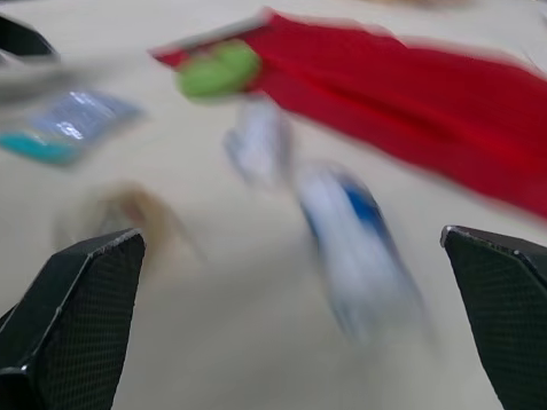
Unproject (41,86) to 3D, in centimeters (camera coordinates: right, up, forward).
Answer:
(-21.7, 11.2, 40.9)

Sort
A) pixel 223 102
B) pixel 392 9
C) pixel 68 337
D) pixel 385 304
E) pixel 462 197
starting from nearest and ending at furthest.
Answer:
1. pixel 68 337
2. pixel 385 304
3. pixel 462 197
4. pixel 223 102
5. pixel 392 9

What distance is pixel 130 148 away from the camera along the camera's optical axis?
1.069 ft

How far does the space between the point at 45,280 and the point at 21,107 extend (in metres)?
0.370

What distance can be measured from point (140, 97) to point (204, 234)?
198 mm

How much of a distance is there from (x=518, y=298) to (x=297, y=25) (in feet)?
1.648

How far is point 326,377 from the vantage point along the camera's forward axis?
0.597 feet

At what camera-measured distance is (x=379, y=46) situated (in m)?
0.457

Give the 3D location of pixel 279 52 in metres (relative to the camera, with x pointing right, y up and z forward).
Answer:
(0.005, 0.155, 0.460)

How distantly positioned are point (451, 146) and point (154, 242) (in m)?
0.207

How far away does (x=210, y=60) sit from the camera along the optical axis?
1.310 feet

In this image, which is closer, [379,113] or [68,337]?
[68,337]

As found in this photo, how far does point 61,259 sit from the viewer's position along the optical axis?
74mm

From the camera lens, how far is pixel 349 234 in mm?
221

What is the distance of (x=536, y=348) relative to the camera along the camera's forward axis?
71 mm

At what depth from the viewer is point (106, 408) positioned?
73mm

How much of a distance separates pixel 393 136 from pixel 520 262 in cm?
25.4

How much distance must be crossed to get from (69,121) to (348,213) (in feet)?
0.821

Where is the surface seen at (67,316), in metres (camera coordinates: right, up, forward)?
(-0.030, -0.016, 0.062)

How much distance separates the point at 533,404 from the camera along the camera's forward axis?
7.1cm

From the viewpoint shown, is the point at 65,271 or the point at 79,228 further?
the point at 79,228

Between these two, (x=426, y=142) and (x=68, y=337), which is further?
(x=426, y=142)

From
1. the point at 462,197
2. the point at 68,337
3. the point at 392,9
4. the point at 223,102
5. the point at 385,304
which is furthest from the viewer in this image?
the point at 392,9
